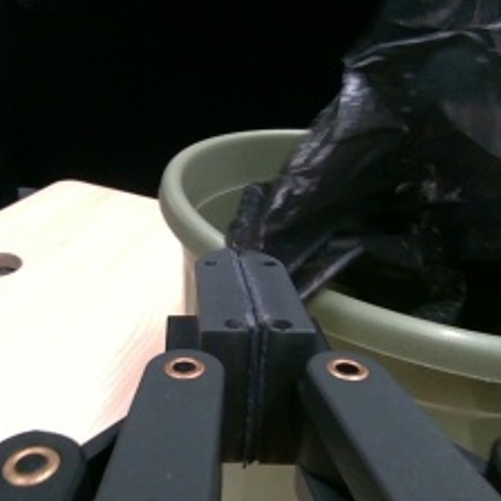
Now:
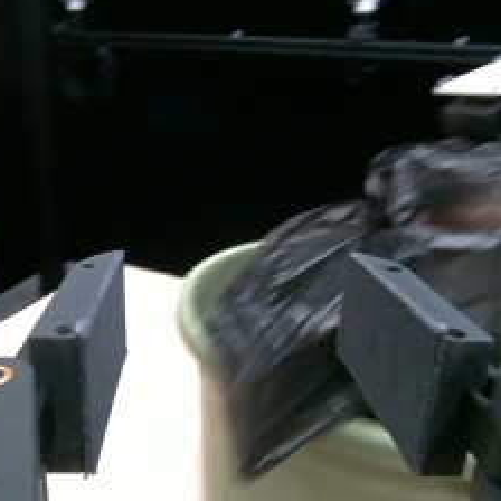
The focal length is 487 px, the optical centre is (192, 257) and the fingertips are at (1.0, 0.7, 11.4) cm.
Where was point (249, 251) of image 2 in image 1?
[246, 135]
